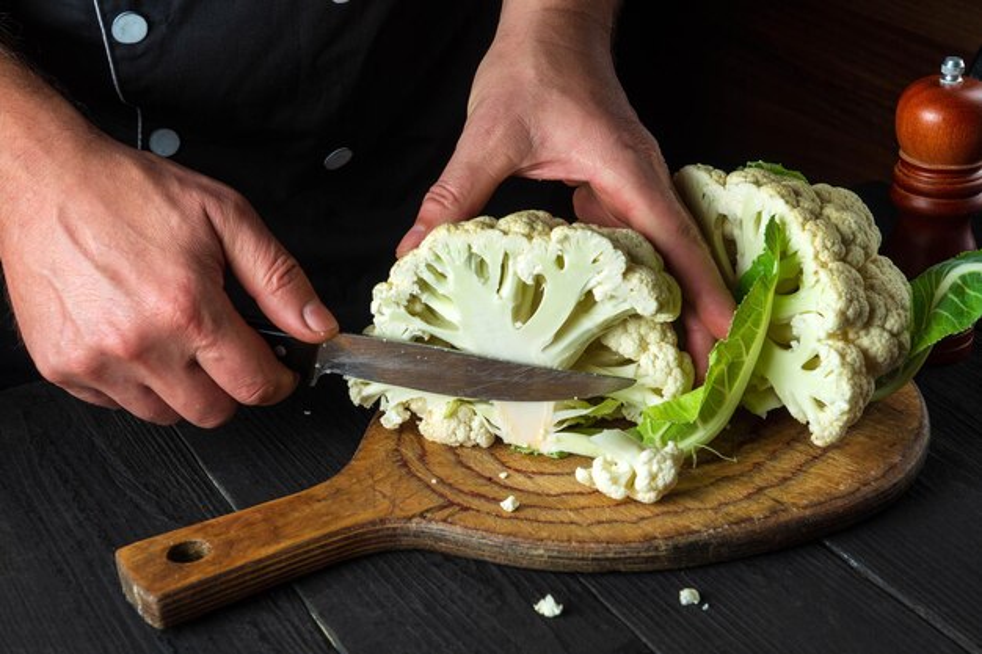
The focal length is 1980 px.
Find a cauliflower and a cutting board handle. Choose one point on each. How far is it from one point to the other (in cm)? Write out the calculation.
Cauliflower: pixel (540, 325), depth ≈ 92.2 cm
Cutting board handle: pixel (264, 546), depth ≈ 85.5 cm
Gap in the image plane ≈ 15.4 cm
Depth gap = 92.2 − 85.5 = 6.7 cm
Total distance = √(gap in the image plane² + depth gap²) = √(15.4² + 6.7²) = 16.8 cm
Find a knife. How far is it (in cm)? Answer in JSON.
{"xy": [436, 369], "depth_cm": 93.4}
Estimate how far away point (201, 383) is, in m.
0.92
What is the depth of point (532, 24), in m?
1.06
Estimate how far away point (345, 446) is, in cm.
95.2
